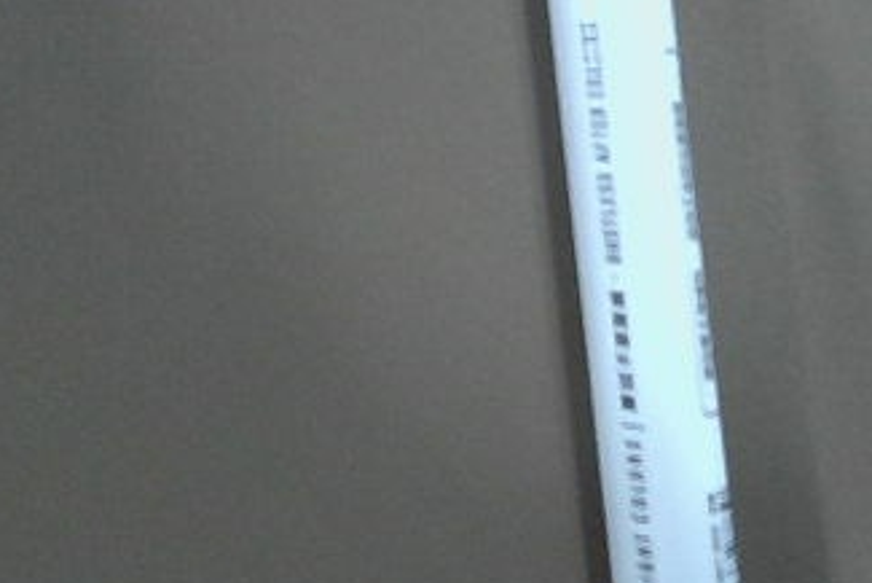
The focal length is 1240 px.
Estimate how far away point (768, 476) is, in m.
0.152
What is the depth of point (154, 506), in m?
0.150
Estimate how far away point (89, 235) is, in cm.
15.3
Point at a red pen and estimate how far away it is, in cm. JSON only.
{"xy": [645, 364], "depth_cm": 13.8}
